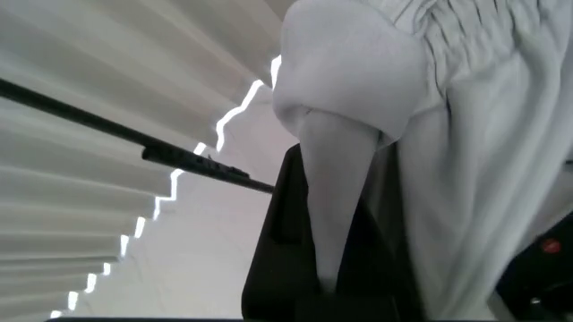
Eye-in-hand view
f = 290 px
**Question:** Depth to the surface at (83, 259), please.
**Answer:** Approximately 152.5 centimeters.

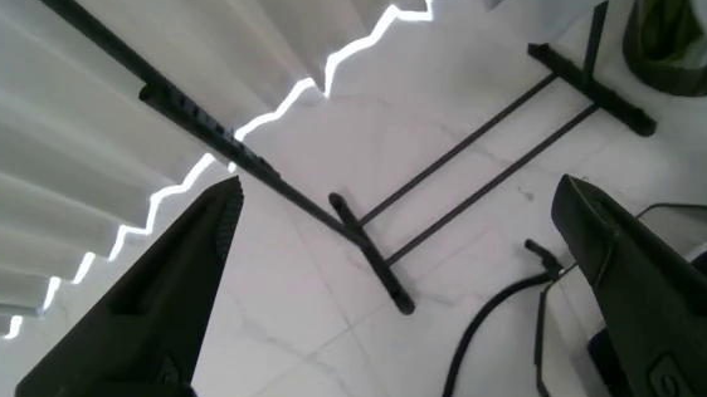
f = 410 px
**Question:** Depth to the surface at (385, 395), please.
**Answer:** Approximately 97.0 centimeters.

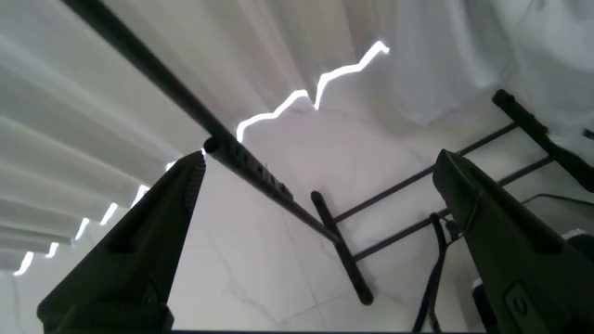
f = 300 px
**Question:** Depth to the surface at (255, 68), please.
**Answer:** Approximately 110.7 centimeters.

